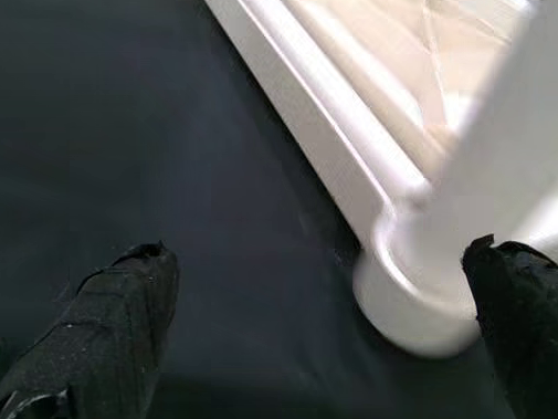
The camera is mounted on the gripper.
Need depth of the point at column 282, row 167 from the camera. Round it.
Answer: 0.27m or so.
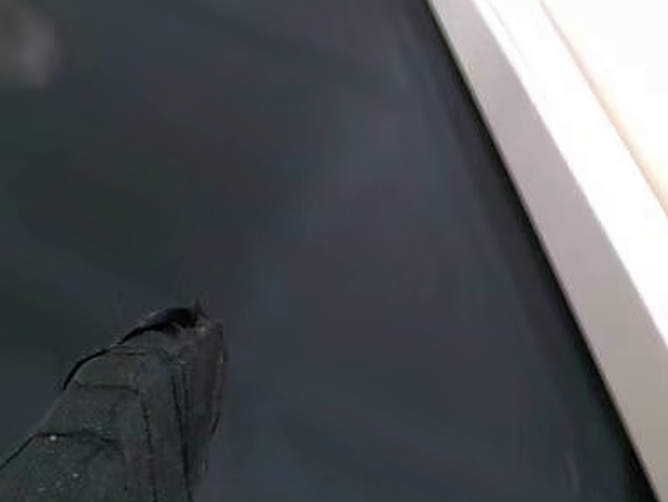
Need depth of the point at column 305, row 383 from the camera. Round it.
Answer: 0.20m or so.
